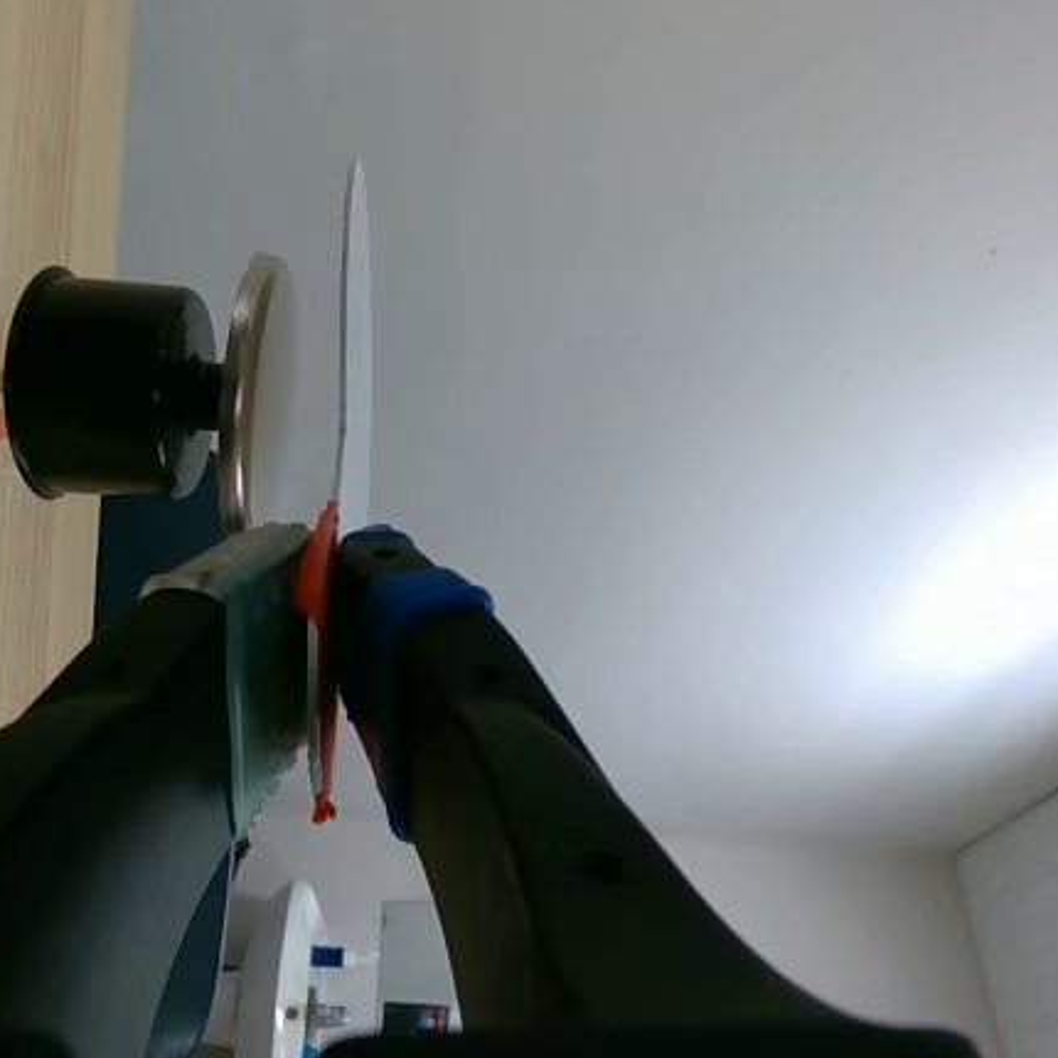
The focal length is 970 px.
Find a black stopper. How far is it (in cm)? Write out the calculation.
Position in the image: (114, 375)
Edge pixels: (111, 281), (111, 493)
Span in pixels = 493 - 281 = 212 px
True span ≈ 3.5 cm
Distance = focal length × true span / span in pixels = 970 × 3.5 / 212 = 16.0 cm
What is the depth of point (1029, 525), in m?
1.515
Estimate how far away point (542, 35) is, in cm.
94.7
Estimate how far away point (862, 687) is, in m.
1.971
